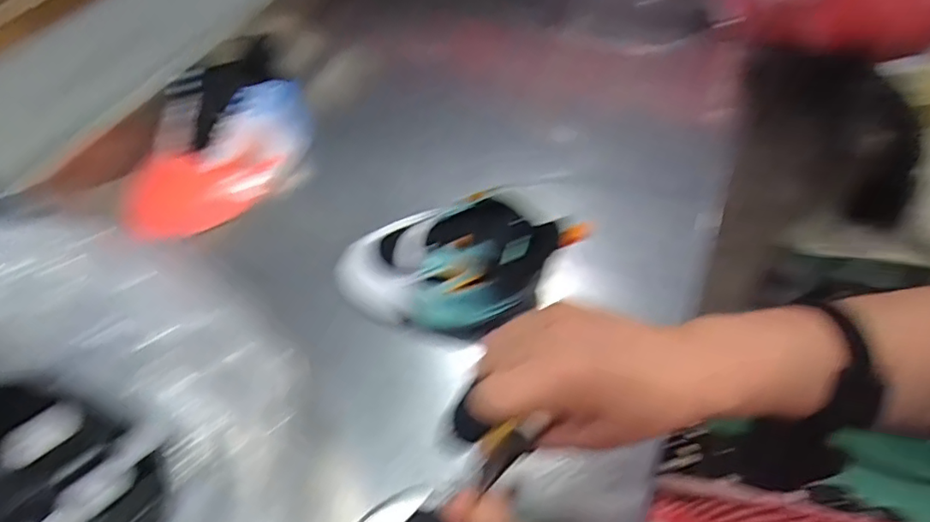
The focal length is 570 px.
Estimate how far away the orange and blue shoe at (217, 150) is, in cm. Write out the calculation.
Opposite edges: (121, 210), (310, 115)
True span across the line of sight ≈ 20.2 cm
Span in pixels = √((310 − 121)² + (210 − 115)²) = 212 px
Distance from the camera = focal length × true span ÷ span in pixels = 570 × 20.2 ÷ 212 = 54.3 cm
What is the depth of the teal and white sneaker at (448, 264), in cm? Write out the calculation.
Opposite edges: (353, 304), (590, 226)
True span across the line of sight ≈ 20.1 cm
Span in pixels = √((590 − 353)² + (304 − 226)²) = 250 px
Distance from the camera = focal length × true span ÷ span in pixels = 570 × 20.1 ÷ 250 = 45.8 cm
